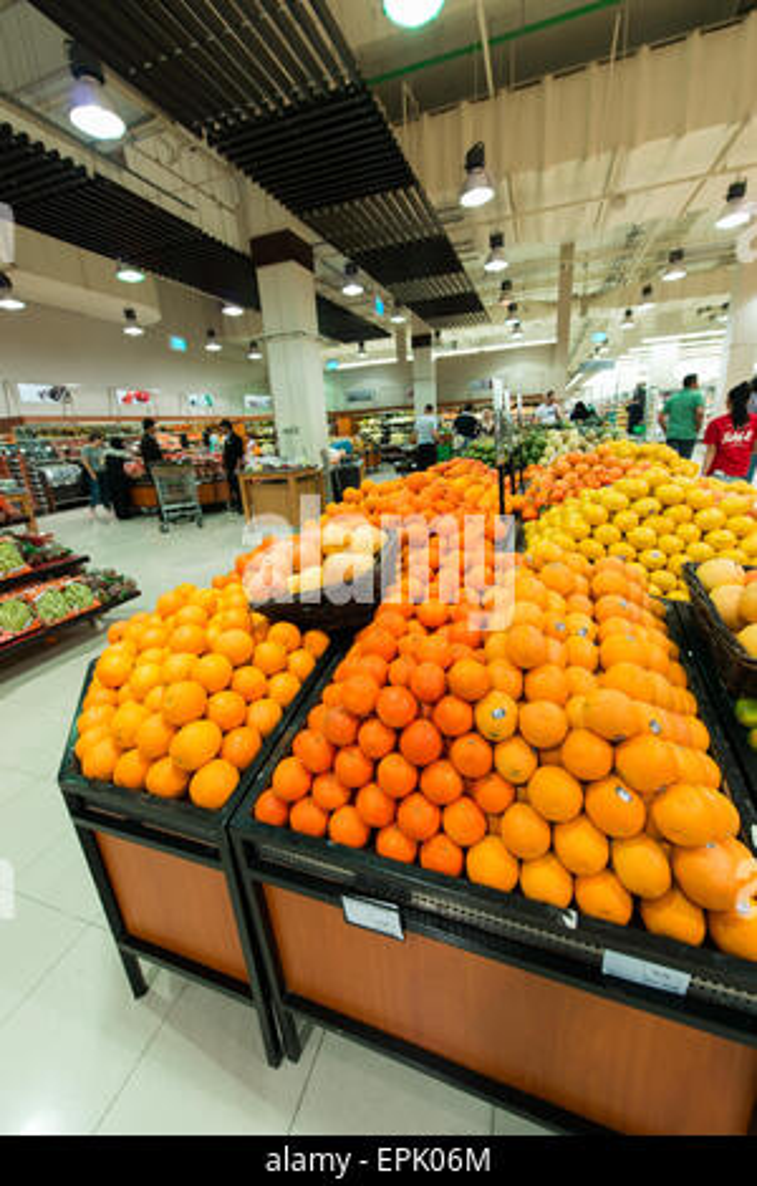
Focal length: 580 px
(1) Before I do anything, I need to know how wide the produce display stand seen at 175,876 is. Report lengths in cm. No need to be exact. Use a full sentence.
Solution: The produce display stand seen at 175,876 measures 79 cm across.
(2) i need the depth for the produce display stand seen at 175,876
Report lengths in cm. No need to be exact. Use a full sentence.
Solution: Measured from the camera, the produce display stand seen at 175,876 is 105 cm away.
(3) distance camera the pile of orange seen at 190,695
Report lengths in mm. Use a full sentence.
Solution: The estimated depth of the pile of orange seen at 190,695 from the camera is 990 mm.
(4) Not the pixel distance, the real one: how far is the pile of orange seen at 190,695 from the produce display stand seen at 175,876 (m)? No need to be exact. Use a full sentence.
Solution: The pile of orange seen at 190,695 and the produce display stand seen at 175,876 sit about 0.35 m from each other.
